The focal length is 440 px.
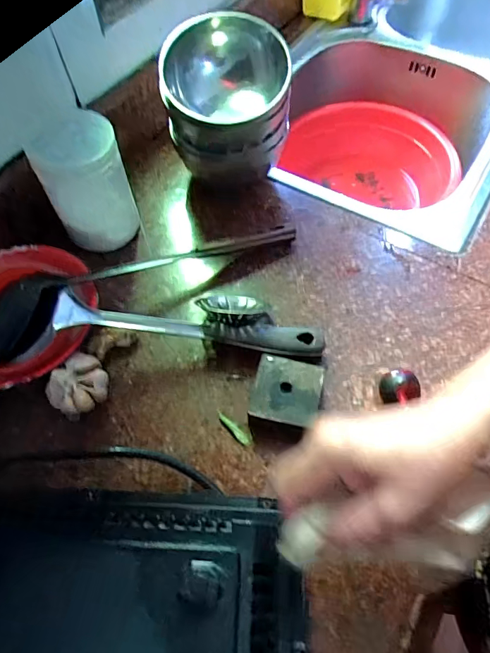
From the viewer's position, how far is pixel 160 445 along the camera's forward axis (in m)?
0.39

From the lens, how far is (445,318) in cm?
45.0

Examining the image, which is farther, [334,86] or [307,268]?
[334,86]

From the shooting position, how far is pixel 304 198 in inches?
21.29

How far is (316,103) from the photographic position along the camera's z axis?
33.18 inches

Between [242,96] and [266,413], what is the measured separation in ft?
1.06

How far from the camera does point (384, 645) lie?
0.31m

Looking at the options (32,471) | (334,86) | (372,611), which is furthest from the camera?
(334,86)

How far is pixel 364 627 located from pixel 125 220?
441mm

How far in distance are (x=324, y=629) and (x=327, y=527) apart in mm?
129

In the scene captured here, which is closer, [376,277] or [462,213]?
[376,277]

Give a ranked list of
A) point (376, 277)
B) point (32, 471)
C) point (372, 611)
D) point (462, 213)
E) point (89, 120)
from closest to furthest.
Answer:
1. point (372, 611)
2. point (32, 471)
3. point (89, 120)
4. point (376, 277)
5. point (462, 213)

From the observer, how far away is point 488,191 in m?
0.55

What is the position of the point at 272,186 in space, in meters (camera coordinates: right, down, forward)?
(0.034, -0.174, 0.541)

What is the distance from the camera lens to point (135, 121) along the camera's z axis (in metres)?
0.54

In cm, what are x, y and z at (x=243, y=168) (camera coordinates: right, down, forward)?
(-0.2, -17.7, 48.8)

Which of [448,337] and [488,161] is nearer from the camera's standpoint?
[448,337]

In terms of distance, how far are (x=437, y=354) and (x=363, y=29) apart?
644 millimetres

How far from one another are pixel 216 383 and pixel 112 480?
0.404ft

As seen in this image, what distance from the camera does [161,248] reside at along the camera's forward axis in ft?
1.65

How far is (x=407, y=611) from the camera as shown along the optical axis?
1.049 ft

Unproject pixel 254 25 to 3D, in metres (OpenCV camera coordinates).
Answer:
(0.009, -0.305, 0.442)

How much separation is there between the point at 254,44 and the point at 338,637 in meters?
0.53
